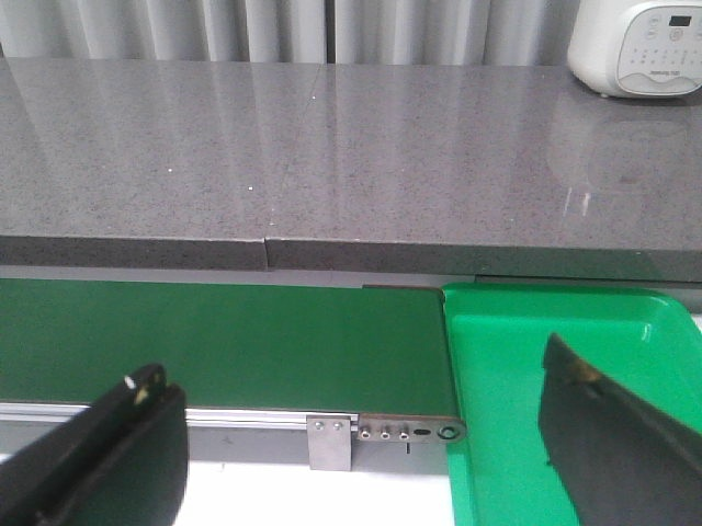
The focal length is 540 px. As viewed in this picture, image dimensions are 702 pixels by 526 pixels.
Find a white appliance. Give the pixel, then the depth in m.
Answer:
(642,45), 0.800 m

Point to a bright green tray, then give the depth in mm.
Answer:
(516, 363), 544 mm

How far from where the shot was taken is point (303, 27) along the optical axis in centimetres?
104.8

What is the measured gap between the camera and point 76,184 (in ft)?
2.156

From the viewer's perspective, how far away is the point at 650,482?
7.6 cm

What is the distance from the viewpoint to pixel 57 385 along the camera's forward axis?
0.431 m

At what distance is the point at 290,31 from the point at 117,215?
0.638 metres

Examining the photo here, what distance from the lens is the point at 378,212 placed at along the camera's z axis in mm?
603

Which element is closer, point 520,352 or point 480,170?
point 520,352

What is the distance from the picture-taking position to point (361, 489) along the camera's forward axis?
435mm

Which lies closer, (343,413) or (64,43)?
(343,413)

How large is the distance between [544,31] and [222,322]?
34.34 inches

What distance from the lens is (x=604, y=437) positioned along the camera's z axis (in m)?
0.089

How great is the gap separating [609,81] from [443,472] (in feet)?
2.263

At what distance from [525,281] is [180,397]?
20.57 inches

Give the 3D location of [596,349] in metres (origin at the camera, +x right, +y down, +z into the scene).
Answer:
(0.255, 0.101, 0.558)

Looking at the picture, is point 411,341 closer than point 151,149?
Yes

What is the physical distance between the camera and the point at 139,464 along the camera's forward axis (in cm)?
9.6

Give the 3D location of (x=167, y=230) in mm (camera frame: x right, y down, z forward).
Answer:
(-190, -21, 572)
